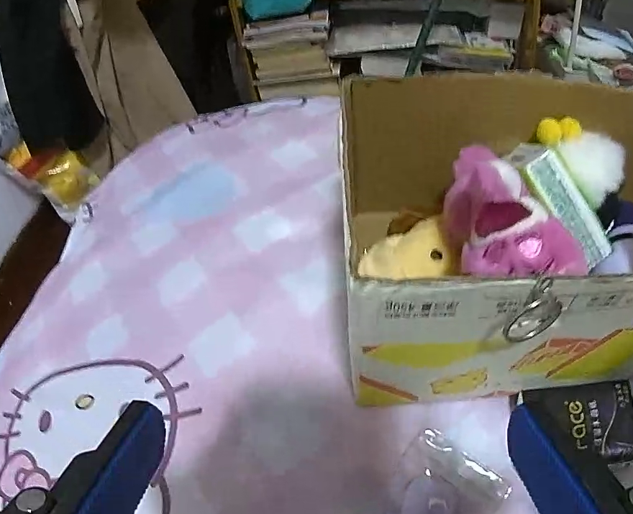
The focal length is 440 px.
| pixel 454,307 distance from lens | 14 cm |
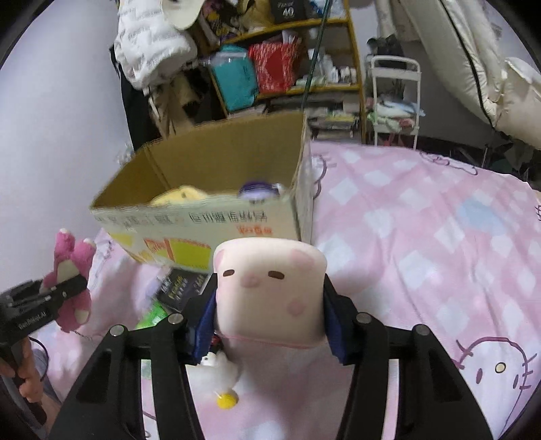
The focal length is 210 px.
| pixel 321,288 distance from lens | 10 cm |
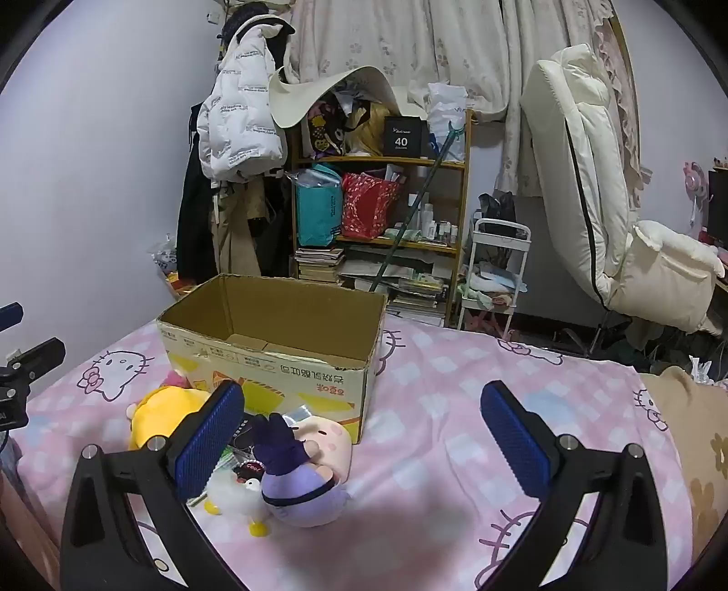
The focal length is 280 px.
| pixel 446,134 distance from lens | 85 cm |
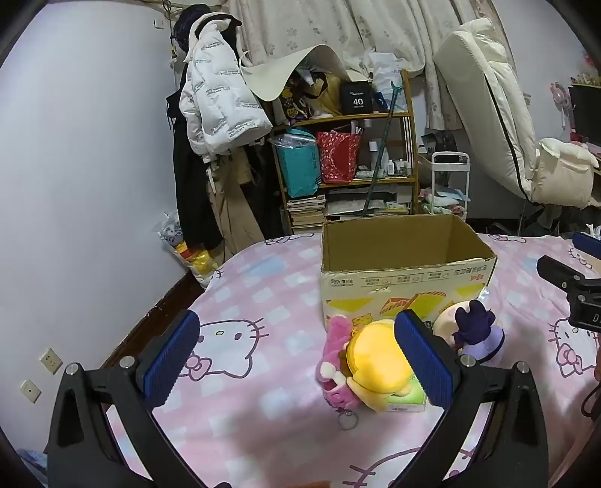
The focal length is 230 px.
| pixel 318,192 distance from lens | 116 cm |
